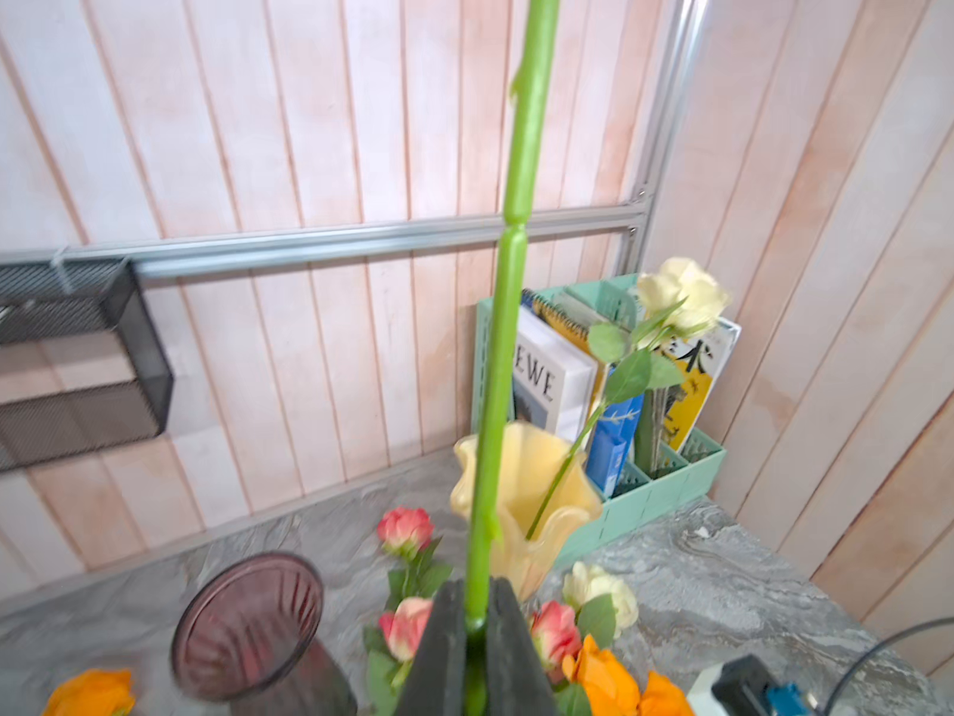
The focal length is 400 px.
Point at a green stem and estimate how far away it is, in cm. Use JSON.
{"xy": [569, 458], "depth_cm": 39.7}
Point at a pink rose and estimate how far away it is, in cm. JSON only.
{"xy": [402, 625], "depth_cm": 42.4}
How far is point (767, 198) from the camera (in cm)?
54.7
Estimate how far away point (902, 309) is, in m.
0.458
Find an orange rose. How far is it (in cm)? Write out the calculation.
Pixel: (96, 692)
Edge pixels: (53, 692), (130, 692)
Apparent size = 130 − 53 = 77 px
Physical size ≈ 7.0 cm
Distance = focal length × physical size ÷ apparent size = 400 × 7.0 ÷ 77 = 36.4 cm
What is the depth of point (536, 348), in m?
0.488
